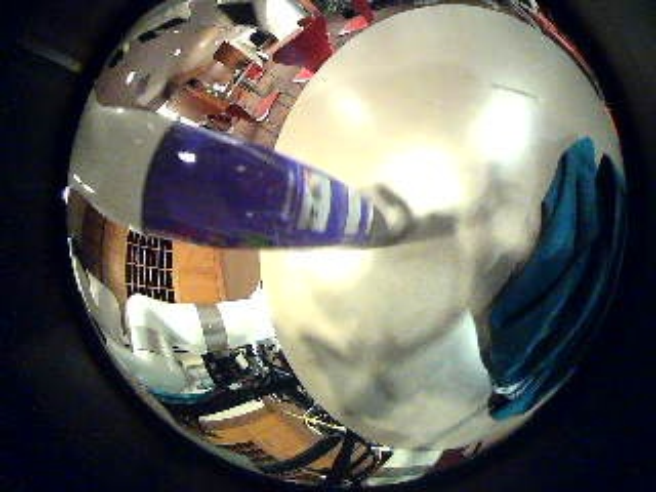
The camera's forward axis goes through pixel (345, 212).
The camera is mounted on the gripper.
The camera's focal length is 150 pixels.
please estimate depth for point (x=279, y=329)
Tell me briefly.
About 173 mm from the camera.
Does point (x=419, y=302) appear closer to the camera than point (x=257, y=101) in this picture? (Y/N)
Y
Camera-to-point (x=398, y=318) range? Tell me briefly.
111 mm from the camera.
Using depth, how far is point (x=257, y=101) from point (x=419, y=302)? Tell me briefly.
I'd say 3990 mm.
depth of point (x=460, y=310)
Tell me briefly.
That's 89 mm.
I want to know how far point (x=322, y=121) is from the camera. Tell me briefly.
I'd say 219 mm.
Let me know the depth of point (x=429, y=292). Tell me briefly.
About 106 mm.
